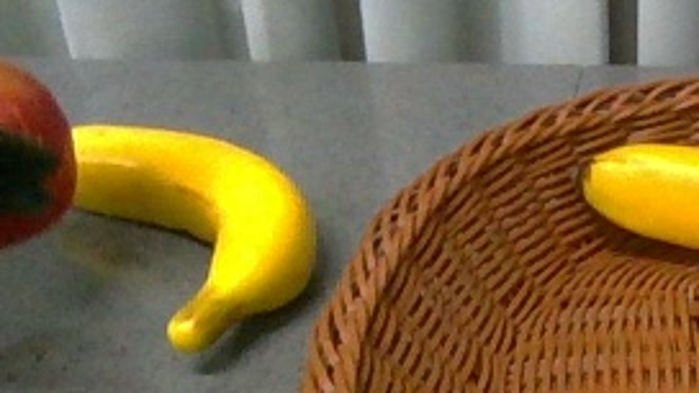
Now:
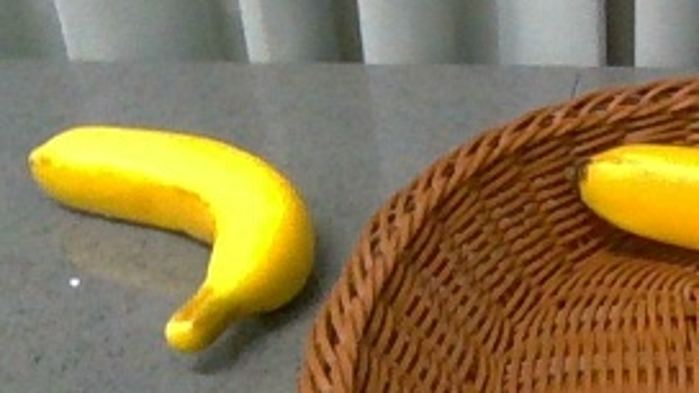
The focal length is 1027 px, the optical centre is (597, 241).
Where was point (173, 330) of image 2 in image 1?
[175, 329]
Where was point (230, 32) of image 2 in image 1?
[231, 29]
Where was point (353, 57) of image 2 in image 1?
[355, 56]
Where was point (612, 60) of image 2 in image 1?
[615, 58]
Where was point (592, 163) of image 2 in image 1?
[595, 162]
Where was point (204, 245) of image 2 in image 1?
[205, 244]
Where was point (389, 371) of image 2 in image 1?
[392, 371]
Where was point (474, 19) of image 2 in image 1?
[476, 17]
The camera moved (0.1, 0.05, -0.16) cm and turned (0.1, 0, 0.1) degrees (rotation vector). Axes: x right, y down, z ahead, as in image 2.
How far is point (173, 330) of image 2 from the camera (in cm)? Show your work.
Same point in image 1: (175, 329)
Lens distortion: small
With the camera's turn undone = (175, 329) rotated by (-0.1, 0, -0.1) degrees = (175, 332)
Shift in x = 175 - 173 = 2 px, too small to triangulate
Estimated depth ≈ 36.2 cm
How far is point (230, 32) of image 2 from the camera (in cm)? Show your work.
Same point in image 1: (231, 29)
Lens distortion: small
With the camera's turn undone = (231, 29) rotated by (-0.1, 0, -0.1) degrees = (231, 32)
Shift in x = 231 - 230 = 1 px, too small to triangulate
Estimated depth ≈ 67.3 cm
